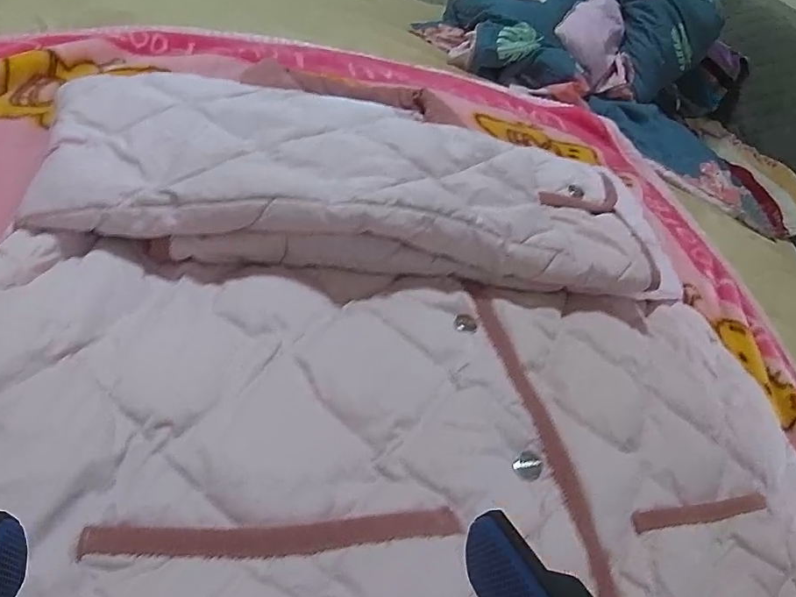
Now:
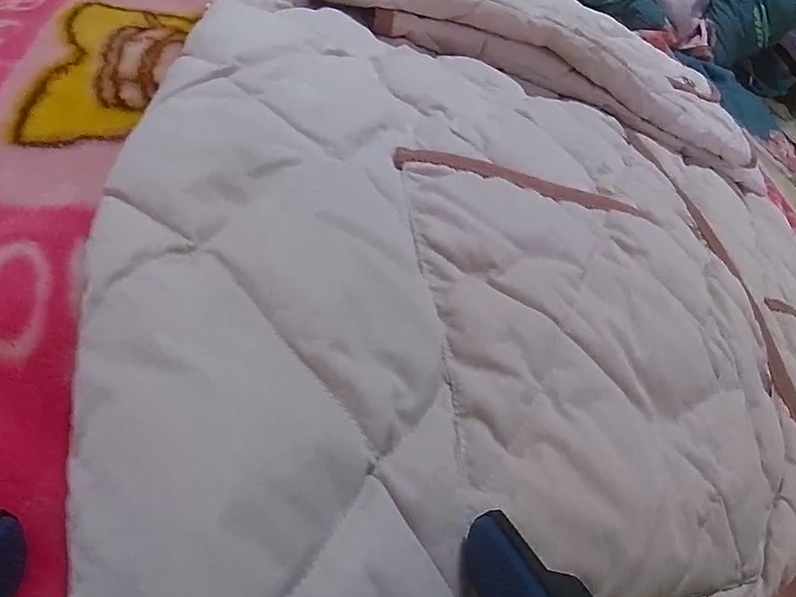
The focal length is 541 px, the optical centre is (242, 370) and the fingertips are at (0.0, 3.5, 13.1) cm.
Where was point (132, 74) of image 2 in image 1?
out of view
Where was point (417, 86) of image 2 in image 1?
[151, 389]
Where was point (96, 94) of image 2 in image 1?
out of view
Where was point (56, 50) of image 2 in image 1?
out of view
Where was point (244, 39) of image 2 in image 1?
out of view
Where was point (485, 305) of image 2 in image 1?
out of view
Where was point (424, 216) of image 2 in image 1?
out of view
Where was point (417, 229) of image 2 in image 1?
out of view
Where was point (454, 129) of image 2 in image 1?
[175, 457]
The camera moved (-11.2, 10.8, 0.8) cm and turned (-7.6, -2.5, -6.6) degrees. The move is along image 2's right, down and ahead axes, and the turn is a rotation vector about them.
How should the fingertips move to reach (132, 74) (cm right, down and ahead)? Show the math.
Match in image 1: out of view, so can't triangulate
Estimated depth ≈ 23.8 cm
Right of the camera ≈ -5.5 cm
Down from the camera ≈ -14.8 cm
Offset = (right, down, depth) - fingertips = (-5.5, -14.8, 23.8) - (0.0, 3.5, 13.1) = (-5.5, -18.3, 10.7) cm
Would the fingertips close on that exact spot? no
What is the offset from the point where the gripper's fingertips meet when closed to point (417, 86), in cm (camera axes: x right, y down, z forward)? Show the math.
Match in image 1: (151, 389)
Lens distortion: too large to triangulate
Estimated depth ≈ 22.3 cm
Right of the camera ≈ 8.4 cm
Down from the camera ≈ -13.6 cm
Offset = (right, down, depth) - fingertips = (8.4, -13.6, 22.3) - (0.0, 3.5, 13.1) = (8.4, -17.1, 9.2) cm
Would the fingertips close on that exact spot? no
